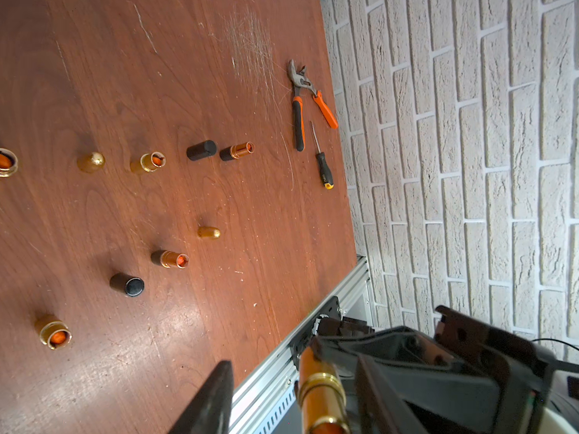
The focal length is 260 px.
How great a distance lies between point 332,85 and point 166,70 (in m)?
0.512

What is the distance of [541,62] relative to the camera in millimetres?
475

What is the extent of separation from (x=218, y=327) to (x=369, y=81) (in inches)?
25.85

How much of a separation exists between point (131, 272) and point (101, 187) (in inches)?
3.98

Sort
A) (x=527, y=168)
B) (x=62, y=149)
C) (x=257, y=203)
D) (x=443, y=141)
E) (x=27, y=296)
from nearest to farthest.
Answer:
(x=27, y=296) < (x=62, y=149) < (x=257, y=203) < (x=527, y=168) < (x=443, y=141)

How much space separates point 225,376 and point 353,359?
0.203 ft

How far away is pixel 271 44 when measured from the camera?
0.523 m

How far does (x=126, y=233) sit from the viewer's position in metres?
0.325

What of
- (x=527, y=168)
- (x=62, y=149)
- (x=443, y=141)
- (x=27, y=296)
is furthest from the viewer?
(x=443, y=141)

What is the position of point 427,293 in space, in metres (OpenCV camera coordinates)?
(0.403, 0.209, 0.735)

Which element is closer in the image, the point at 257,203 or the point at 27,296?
the point at 27,296

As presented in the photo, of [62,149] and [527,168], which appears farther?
[527,168]

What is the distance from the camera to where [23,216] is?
0.260 metres

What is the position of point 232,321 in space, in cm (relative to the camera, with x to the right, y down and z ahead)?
(-9.5, 16.5, 43.9)

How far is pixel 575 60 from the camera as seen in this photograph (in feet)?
1.467

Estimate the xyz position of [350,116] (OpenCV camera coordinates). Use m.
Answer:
(0.178, -0.270, 0.742)

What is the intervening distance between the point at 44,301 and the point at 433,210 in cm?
74.7

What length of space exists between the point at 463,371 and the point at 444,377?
1.8cm

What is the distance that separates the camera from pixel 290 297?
553 millimetres

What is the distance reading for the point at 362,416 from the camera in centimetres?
8.3

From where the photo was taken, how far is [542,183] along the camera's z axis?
0.515m

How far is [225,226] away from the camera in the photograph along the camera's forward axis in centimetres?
43.4

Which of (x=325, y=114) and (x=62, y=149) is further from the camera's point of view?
(x=325, y=114)
